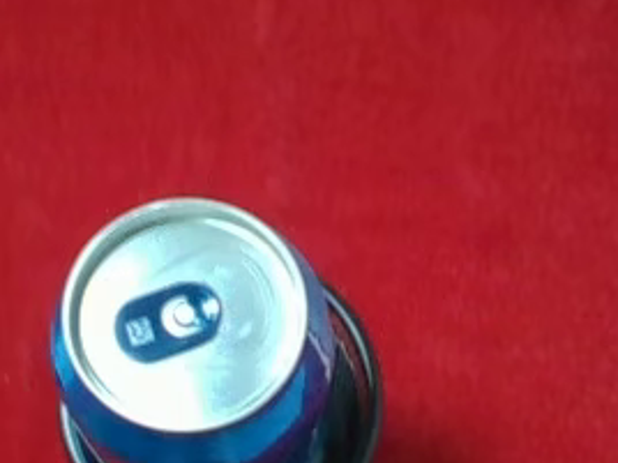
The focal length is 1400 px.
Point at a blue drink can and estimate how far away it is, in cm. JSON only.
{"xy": [190, 339], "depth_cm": 30.3}
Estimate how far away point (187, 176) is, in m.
0.50
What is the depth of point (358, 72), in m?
0.52
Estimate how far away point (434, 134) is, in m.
0.51
